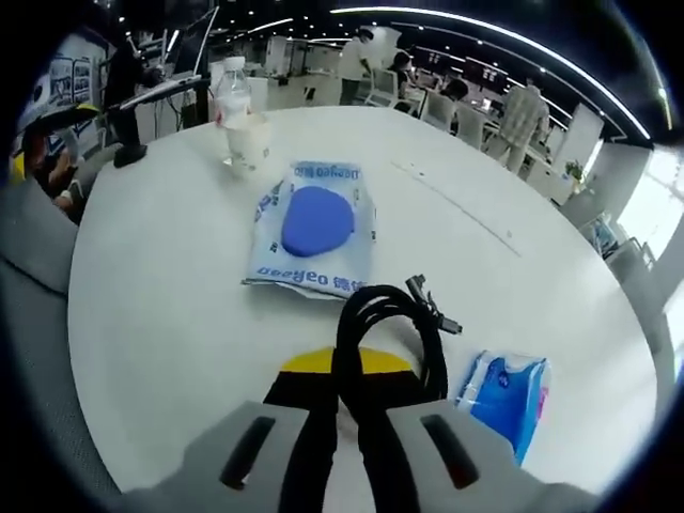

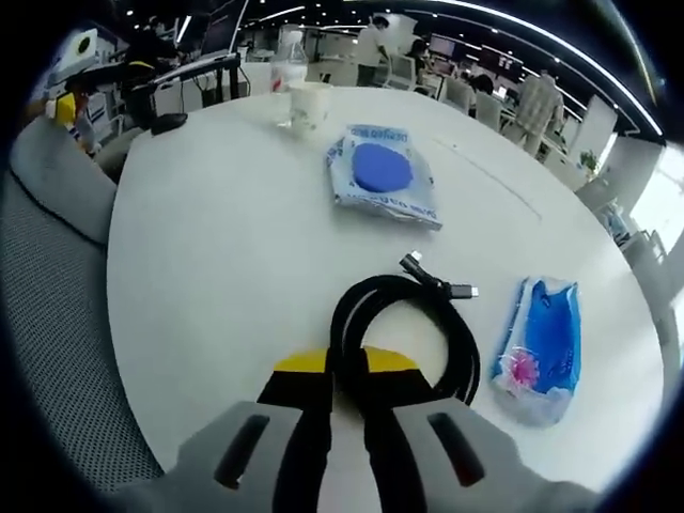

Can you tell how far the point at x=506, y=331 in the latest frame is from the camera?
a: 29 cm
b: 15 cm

b

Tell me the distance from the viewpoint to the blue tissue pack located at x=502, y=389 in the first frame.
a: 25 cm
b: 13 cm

b

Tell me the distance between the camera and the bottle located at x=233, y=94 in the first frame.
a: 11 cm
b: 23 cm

b

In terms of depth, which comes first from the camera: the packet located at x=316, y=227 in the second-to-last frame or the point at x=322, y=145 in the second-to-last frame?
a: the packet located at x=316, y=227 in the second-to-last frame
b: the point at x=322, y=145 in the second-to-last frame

a

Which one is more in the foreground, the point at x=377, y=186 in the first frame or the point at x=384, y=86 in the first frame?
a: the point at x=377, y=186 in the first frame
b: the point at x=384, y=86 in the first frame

a

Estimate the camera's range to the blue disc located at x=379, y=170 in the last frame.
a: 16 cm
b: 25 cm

b

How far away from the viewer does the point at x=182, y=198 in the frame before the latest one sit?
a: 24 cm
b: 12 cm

a

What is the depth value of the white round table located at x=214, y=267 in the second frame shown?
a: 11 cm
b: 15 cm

b

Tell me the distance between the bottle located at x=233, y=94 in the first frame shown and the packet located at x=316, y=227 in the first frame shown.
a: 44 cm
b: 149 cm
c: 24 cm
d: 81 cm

c

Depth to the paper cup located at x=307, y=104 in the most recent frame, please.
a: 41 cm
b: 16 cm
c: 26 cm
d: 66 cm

c

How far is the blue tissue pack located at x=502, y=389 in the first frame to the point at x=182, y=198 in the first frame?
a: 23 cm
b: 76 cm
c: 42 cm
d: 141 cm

c

